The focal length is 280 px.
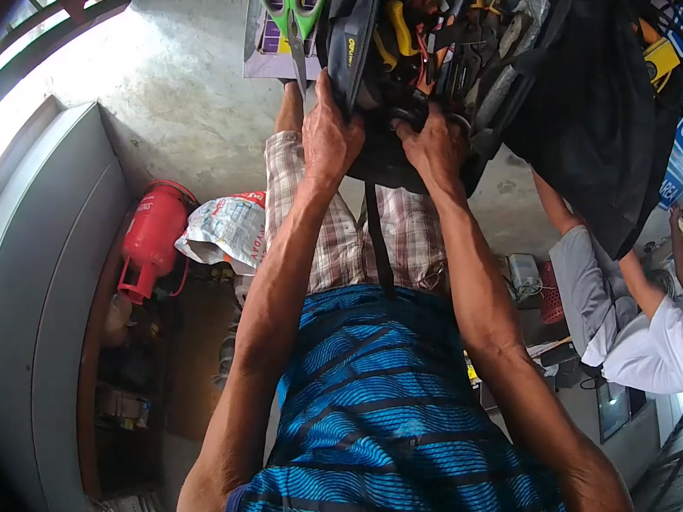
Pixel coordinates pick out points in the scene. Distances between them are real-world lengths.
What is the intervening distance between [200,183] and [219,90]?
0.506m

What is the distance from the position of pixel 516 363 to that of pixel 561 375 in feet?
8.381

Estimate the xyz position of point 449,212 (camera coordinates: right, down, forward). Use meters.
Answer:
(0.129, -0.053, 0.321)

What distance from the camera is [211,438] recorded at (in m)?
0.212

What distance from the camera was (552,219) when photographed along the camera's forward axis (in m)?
0.839

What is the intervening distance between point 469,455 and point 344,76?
1.403 feet

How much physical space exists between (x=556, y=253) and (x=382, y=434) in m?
1.006

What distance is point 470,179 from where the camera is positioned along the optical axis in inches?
14.15

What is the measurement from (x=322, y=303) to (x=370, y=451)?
26.8cm

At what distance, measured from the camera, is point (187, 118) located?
3.069ft

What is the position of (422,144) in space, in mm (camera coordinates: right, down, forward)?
(100, -143, 328)

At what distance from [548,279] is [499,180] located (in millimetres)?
1307

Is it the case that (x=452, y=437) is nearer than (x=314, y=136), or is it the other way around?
(x=452, y=437)

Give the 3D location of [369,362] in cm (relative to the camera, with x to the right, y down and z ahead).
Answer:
(2.5, 10.3, 25.8)

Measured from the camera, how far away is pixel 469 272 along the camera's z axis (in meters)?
0.312

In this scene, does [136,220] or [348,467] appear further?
[136,220]

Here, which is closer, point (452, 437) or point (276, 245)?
point (452, 437)

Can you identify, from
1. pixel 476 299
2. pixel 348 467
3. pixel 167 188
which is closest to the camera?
pixel 348 467

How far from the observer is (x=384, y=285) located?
0.399m

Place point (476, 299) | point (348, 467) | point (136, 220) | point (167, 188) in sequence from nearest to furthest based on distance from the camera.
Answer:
point (348, 467) < point (476, 299) < point (136, 220) < point (167, 188)

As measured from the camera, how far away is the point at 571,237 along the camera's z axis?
759 millimetres

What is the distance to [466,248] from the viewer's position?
0.312 metres

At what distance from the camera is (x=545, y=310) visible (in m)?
1.914
